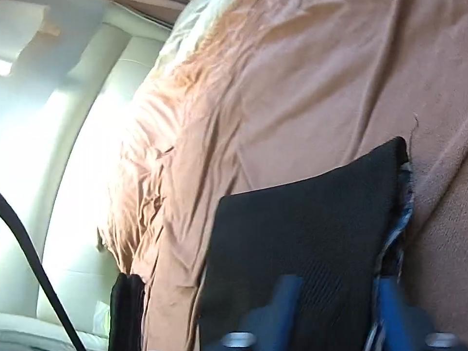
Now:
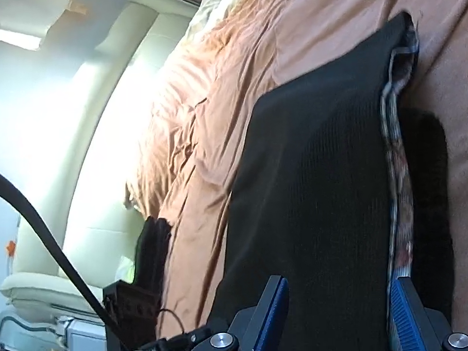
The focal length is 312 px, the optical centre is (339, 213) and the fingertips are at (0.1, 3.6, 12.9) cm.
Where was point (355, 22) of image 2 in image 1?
[331, 104]
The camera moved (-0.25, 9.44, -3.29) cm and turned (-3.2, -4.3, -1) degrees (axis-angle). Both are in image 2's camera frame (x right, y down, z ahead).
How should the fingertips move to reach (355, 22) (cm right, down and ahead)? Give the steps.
In image 1: (331, 104)
Lens distortion: too large to triangulate
Depth ~ 26.8 cm
Right of the camera ~ 1.6 cm
Down from the camera ~ -19.1 cm
From the fingertips = (right, down, depth) - fingertips = (1.6, -19.1, 26.8) - (0.1, 3.6, 12.9) = (1.5, -22.7, 13.9) cm
Is that point where the fingertips would close? no
